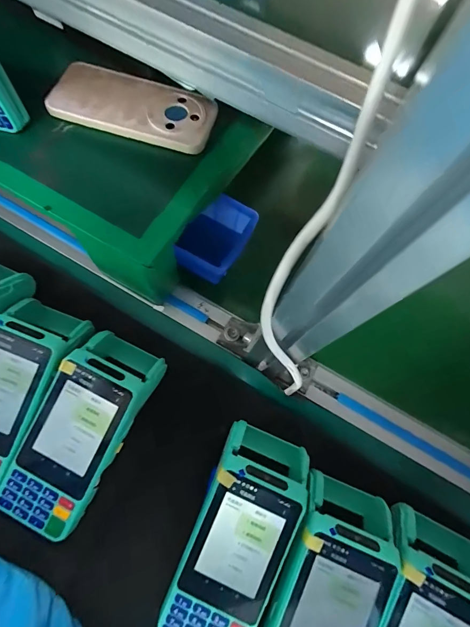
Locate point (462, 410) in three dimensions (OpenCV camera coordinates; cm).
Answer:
(29.7, 12.6, 40.9)

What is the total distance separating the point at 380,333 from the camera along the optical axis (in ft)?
1.514

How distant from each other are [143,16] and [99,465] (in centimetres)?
35.6

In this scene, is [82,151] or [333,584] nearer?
[333,584]

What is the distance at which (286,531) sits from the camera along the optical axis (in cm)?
25.4

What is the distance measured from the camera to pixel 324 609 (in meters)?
0.248

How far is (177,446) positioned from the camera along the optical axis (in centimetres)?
31.9

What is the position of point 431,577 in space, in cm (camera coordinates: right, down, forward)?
(15.2, 20.2, 24.6)

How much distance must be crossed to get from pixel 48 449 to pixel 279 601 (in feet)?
0.733

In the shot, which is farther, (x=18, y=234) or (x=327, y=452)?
(x=18, y=234)

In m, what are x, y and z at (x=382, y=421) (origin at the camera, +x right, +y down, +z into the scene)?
(0.168, 0.122, 0.357)

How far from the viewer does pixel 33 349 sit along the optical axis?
277 mm

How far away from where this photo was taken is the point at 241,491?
0.842 ft

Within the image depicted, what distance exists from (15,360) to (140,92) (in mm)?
303

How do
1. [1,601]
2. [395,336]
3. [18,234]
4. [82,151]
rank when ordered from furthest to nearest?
[395,336]
[18,234]
[82,151]
[1,601]

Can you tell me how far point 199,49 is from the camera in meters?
0.215

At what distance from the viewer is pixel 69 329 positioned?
0.305 metres

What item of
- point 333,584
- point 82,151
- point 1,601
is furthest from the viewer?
point 82,151

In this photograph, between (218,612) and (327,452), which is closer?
(218,612)

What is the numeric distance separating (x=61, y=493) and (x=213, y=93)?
35.6 centimetres

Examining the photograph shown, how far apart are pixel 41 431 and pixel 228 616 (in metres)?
0.213

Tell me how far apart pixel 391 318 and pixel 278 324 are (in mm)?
315

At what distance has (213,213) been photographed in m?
0.394
